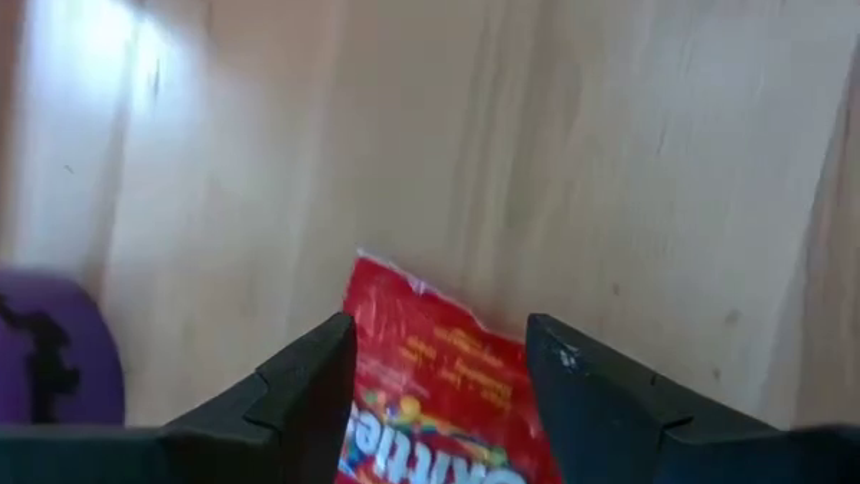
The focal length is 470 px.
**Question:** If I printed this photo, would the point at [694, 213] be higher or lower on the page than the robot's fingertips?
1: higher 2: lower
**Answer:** 1

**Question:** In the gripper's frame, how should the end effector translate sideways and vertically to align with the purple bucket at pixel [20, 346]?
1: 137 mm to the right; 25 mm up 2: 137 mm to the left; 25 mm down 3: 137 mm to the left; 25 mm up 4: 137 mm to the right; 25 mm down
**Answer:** 2

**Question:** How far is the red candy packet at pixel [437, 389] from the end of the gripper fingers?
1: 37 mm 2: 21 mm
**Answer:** 2

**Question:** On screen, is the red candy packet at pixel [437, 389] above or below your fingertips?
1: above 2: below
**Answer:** 2

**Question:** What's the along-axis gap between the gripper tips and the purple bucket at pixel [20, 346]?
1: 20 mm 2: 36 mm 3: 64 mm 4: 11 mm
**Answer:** 2

